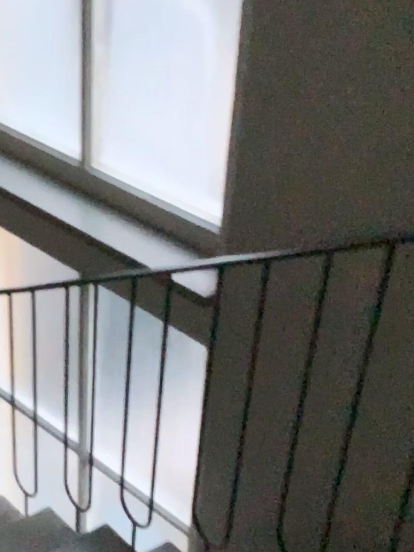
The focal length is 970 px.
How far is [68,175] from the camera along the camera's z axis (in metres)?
3.33

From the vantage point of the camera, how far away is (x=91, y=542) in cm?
280

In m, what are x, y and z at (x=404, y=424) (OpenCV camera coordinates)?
(0.48, 0.36, 2.36)

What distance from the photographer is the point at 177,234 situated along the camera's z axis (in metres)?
3.01

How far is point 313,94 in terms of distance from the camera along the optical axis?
2.25m

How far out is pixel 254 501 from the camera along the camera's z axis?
2547mm

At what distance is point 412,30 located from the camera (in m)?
2.03

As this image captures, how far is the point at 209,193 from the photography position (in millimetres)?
2885

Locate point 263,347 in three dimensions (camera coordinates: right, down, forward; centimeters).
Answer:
(15, 19, 260)

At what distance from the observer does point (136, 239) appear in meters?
3.04

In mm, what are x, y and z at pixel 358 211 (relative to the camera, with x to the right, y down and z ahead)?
(344, -144, 2259)

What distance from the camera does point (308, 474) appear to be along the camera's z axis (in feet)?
8.53
